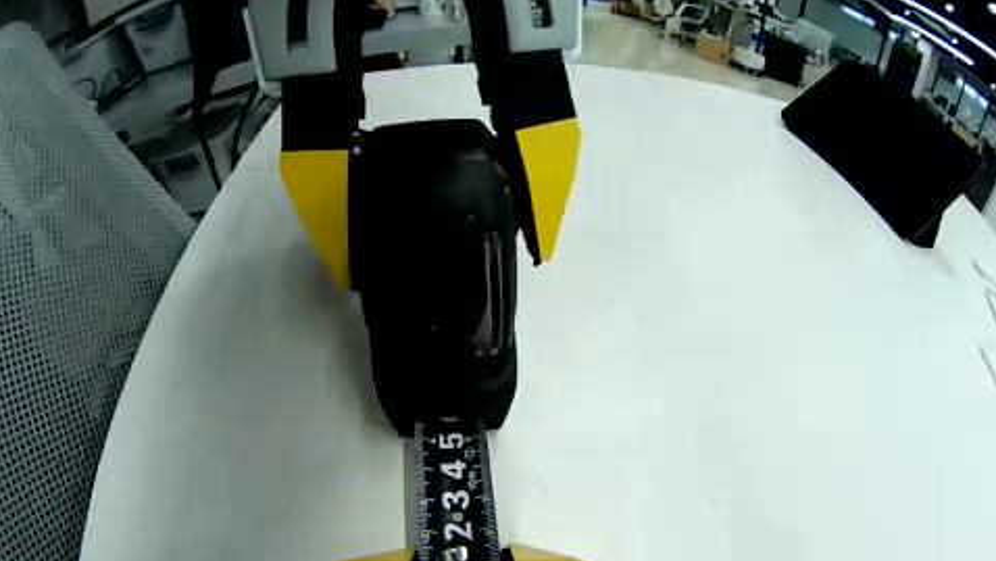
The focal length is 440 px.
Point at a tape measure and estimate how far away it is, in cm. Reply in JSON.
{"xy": [453, 468], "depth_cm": 13.2}
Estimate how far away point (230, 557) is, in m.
0.123
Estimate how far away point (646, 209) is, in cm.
23.1
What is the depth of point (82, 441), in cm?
16.0
